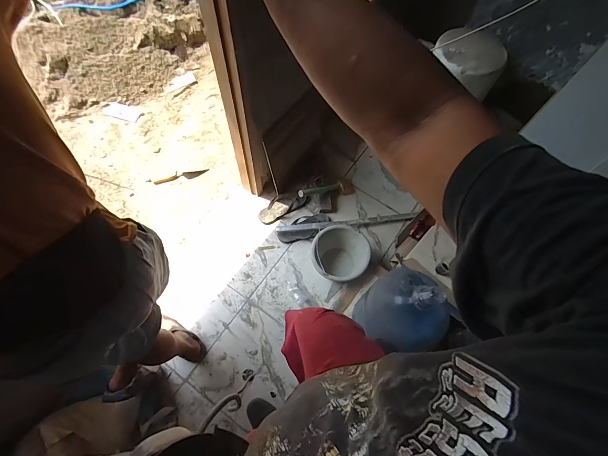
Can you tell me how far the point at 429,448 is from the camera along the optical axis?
18.5cm

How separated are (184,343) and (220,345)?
0.550 ft

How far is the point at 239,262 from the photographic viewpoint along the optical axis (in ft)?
5.33

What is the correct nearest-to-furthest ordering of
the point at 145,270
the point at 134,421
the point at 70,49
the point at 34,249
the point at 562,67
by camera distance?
the point at 34,249, the point at 145,270, the point at 134,421, the point at 562,67, the point at 70,49

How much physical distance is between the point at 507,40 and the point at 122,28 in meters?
2.52

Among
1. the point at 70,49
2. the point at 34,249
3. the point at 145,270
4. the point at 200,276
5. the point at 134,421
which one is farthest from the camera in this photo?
the point at 70,49

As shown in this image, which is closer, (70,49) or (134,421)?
(134,421)

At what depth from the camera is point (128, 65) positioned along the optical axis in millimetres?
2224

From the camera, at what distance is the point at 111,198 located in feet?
5.87

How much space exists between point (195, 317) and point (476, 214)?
1.45m

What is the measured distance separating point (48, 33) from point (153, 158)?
1109 millimetres

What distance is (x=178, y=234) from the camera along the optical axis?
1.69 meters

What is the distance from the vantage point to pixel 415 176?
0.28 metres

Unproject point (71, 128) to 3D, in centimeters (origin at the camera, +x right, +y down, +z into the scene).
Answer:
(-146.1, -62.6, 203.0)

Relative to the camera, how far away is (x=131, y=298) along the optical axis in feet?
2.13

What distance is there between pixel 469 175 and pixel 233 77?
1.02 meters

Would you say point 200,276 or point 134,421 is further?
point 200,276

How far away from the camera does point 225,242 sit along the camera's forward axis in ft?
5.47

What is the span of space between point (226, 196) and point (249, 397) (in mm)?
1024

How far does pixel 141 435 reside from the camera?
1.21 meters

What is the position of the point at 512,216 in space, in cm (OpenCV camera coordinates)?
(12.9, -0.7, 20.0)

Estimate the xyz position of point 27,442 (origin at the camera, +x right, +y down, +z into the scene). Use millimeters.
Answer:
(-880, 685, 1030)

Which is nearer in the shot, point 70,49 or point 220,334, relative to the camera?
point 220,334
